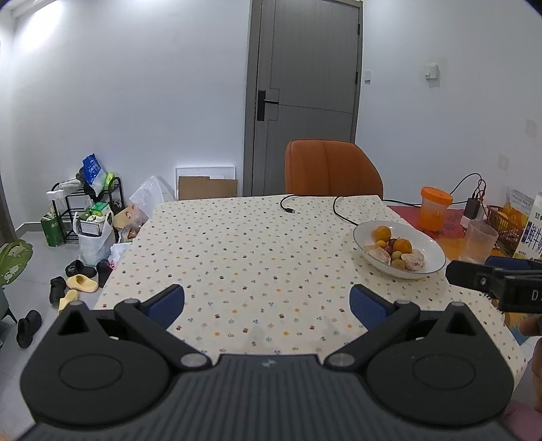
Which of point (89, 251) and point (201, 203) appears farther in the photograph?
point (89, 251)

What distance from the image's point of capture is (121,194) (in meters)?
1.797

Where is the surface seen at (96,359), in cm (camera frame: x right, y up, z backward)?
(-4.7, -3.6, -4.9)

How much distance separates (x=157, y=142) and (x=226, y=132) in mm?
528

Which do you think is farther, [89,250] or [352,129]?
[352,129]

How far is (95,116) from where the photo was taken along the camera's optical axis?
1.482 m

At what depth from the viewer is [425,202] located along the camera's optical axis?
61.1cm

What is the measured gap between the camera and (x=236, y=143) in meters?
1.799

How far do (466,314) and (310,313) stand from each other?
0.945ft

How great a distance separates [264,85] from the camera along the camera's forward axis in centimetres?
162.8

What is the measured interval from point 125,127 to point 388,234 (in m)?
1.882

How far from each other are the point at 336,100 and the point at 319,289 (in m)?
1.788

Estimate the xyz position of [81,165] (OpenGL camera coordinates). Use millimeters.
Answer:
(-1550, 505, -1622)

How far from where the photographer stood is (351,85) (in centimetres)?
170.1

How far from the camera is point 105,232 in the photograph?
4.858 feet

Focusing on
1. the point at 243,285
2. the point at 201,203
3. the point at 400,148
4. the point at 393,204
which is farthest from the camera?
the point at 400,148

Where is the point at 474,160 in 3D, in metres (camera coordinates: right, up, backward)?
(0.899, 0.290, -0.798)

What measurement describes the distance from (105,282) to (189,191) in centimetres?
90.5

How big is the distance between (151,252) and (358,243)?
1.342 feet

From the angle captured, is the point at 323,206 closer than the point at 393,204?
Yes

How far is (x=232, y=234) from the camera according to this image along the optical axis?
1.765 feet

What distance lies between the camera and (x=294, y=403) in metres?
0.044

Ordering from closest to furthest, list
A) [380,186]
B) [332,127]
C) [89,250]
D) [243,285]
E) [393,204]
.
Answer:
[243,285], [393,204], [380,186], [89,250], [332,127]
